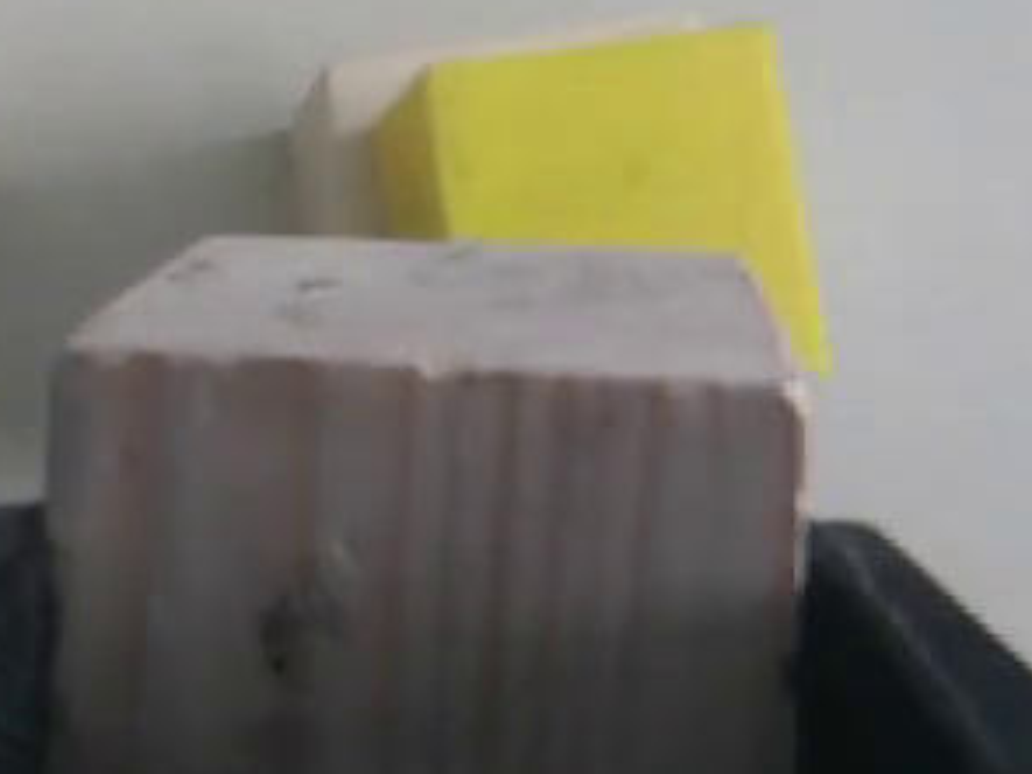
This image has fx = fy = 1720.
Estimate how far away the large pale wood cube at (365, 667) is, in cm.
10.5
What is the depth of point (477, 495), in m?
0.103
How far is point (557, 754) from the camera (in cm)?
8.5
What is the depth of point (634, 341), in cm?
11.3
